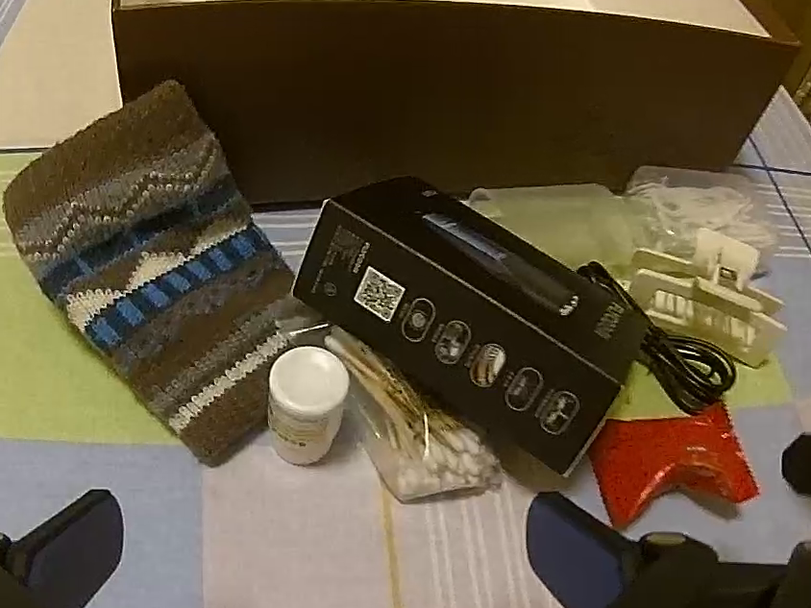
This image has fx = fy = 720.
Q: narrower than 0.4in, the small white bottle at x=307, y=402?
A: Nope.
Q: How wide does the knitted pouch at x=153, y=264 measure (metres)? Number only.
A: 0.089
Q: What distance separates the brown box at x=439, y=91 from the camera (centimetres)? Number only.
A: 30.3
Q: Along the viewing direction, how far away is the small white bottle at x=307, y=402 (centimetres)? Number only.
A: 24.7
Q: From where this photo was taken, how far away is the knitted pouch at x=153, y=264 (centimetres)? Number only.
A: 28.3
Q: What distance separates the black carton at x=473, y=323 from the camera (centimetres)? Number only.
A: 25.4
